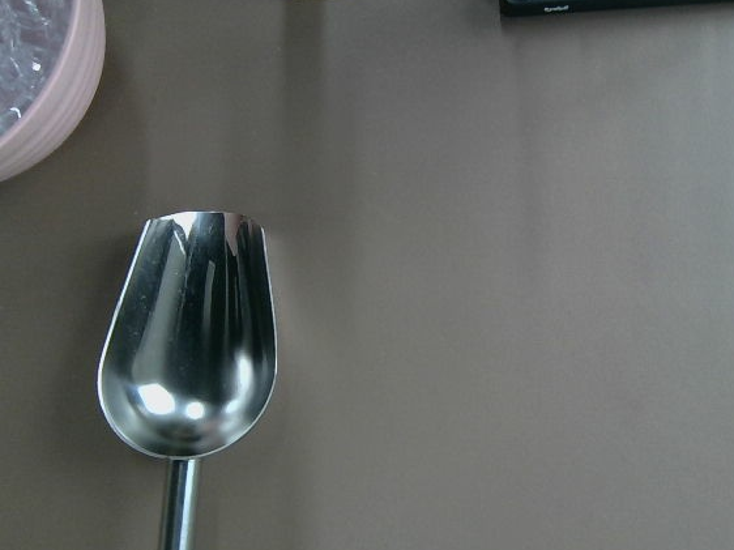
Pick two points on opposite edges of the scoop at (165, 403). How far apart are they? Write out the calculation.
Physical span ≈ 8.9 cm
Opposite edges: (97, 382), (249, 429)
Apparent span = √((249 − 97)² + (429 − 382)²) = 159 px
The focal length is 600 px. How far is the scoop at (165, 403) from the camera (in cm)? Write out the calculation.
Distance = focal length × physical span / apparent span = 600 × 8.9 / 159 = 33.6 cm
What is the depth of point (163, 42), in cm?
38.6
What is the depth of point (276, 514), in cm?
37.7
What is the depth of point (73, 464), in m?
0.371
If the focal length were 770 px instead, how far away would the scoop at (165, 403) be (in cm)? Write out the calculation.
Distance = focal length × physical span / apparent span = 770 × 8.9 / 159 = 43.1 cm
